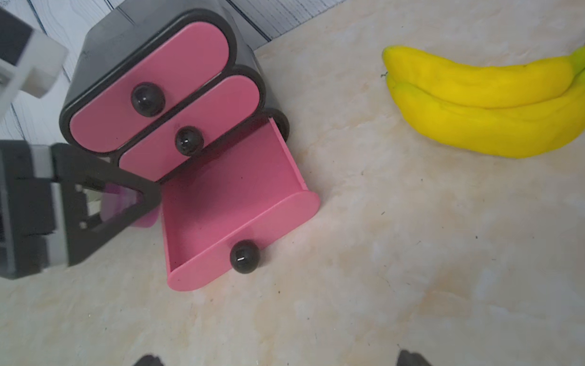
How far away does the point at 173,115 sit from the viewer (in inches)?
12.25

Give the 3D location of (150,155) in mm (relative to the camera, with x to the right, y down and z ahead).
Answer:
(-149, -27, 329)

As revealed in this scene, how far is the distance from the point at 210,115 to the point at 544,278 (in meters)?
0.296

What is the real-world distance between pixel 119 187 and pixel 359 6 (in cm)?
39.1

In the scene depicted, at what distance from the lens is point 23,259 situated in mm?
152

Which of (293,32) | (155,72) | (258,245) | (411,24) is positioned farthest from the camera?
(293,32)

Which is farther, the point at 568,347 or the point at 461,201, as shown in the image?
the point at 461,201

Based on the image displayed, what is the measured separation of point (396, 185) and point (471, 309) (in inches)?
4.22

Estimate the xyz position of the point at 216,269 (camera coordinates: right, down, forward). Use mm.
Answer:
(-77, 81, 322)

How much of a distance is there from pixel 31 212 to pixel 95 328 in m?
0.282

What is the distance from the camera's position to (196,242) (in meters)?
0.355

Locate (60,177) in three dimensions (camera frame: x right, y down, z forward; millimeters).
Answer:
(-128, -3, 171)

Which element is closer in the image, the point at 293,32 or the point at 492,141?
the point at 492,141

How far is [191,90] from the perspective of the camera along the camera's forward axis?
0.973ft

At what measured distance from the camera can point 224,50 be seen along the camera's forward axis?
283 mm

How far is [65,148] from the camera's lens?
0.177 meters

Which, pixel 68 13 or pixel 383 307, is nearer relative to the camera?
pixel 383 307

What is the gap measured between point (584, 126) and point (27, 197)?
0.348m

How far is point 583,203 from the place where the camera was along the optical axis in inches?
8.87

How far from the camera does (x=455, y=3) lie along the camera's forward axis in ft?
1.214

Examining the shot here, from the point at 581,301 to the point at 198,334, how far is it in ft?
0.974

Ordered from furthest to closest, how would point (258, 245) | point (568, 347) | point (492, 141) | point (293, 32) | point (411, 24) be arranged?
point (293, 32) > point (411, 24) > point (258, 245) > point (492, 141) > point (568, 347)

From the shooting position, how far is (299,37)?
1.567 feet
